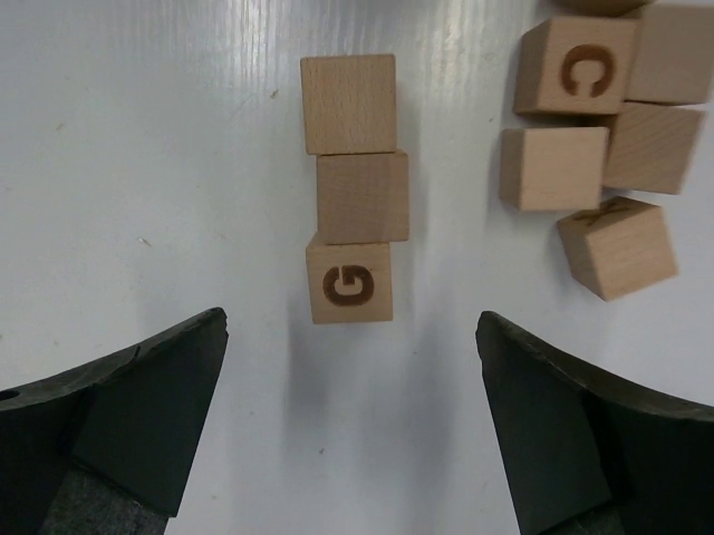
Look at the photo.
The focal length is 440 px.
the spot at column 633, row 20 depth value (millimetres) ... 144
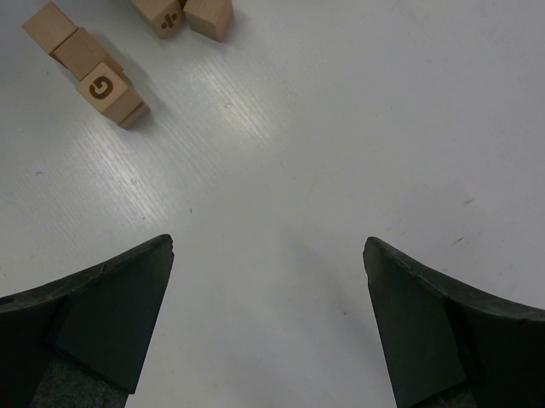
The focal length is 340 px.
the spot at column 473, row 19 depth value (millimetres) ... 308
